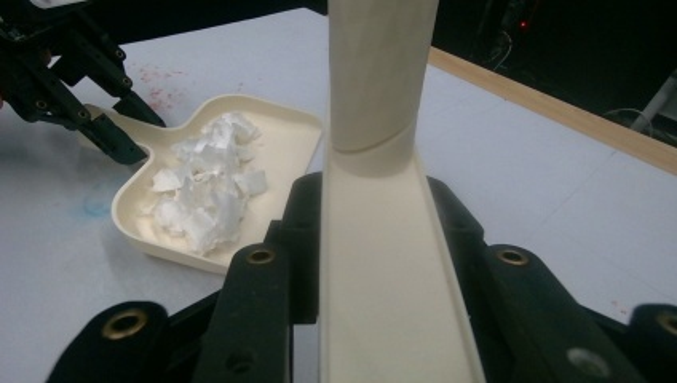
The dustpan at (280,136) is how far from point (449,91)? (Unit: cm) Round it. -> 21 cm
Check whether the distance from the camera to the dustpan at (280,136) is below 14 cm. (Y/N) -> N
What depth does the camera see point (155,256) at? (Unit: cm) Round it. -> 22 cm
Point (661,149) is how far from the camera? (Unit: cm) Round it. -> 37 cm
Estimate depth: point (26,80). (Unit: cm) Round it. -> 21 cm
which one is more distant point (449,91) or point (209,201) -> point (449,91)
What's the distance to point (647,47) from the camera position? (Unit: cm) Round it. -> 126 cm
